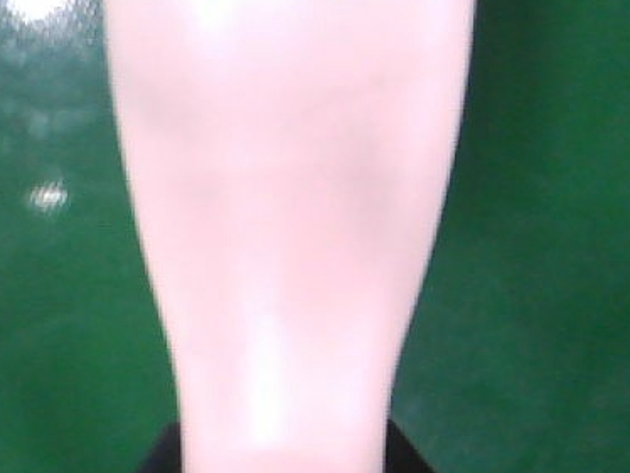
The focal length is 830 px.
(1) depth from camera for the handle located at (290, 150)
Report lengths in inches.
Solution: 3.5 inches or so.
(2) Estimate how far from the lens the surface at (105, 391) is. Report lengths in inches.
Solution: Maybe 6.6 inches.
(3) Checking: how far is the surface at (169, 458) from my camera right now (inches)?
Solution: I'd say 4.0 inches.
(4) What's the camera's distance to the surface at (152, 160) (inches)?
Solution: It's about 3.8 inches away.
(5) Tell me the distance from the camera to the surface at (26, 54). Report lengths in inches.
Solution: Around 5.8 inches.
